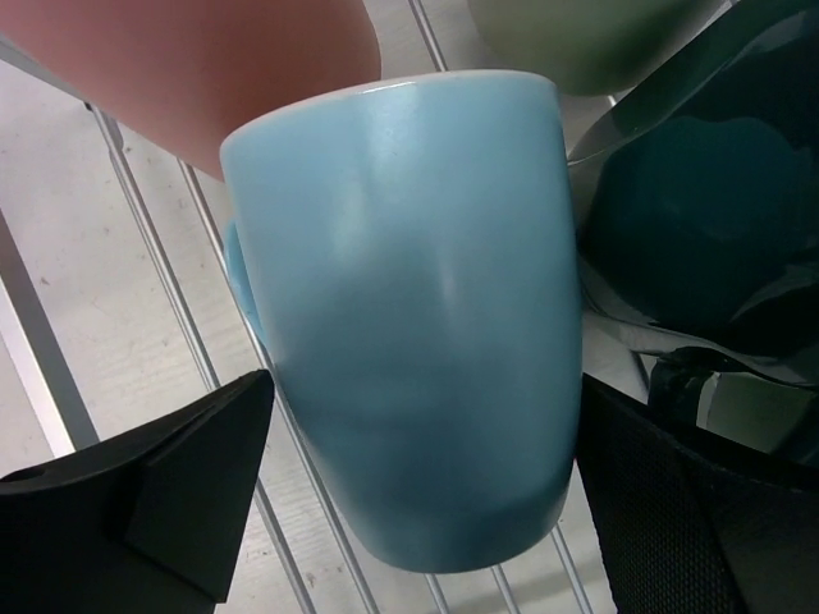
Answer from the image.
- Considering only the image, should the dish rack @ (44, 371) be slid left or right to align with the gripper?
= right
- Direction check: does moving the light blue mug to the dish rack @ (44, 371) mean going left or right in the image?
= left
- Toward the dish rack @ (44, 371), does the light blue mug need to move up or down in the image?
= down
